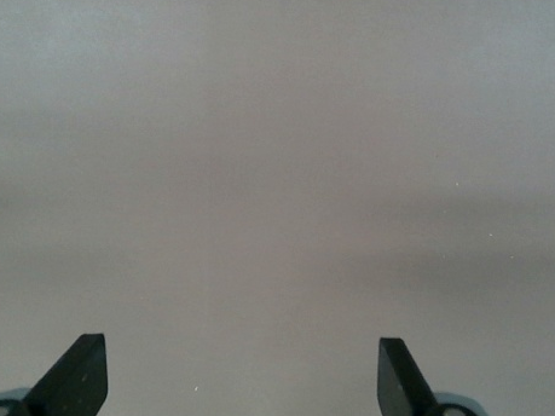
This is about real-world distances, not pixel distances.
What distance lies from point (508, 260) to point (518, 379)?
6.62 inches

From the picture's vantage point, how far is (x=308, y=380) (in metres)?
0.634

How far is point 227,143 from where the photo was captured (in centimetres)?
55.5

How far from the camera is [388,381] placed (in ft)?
0.456

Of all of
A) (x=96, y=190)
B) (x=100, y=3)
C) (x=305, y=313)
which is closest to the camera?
(x=100, y=3)

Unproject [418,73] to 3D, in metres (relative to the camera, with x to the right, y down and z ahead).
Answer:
(0.165, -0.158, 0.536)

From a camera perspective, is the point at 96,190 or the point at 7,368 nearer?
the point at 96,190

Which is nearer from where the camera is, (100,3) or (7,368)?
(100,3)

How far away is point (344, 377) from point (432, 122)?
349 millimetres

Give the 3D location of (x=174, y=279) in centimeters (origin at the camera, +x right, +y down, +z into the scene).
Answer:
(-13.0, 9.0, 59.9)

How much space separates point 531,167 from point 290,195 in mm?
295

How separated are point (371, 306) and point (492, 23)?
1.216ft

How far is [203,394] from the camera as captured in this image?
0.639 meters

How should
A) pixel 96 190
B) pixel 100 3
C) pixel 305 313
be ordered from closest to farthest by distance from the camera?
pixel 100 3 → pixel 96 190 → pixel 305 313

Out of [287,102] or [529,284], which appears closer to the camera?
[287,102]

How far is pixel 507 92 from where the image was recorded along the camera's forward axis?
541mm

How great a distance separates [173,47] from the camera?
52.7cm

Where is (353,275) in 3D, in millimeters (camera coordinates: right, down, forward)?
(96, 84, 597)

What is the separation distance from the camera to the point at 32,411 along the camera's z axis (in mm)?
117

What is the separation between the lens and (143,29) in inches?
20.57

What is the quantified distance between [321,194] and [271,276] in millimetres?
122

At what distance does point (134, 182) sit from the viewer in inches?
22.31

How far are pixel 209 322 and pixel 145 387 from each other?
0.425 ft
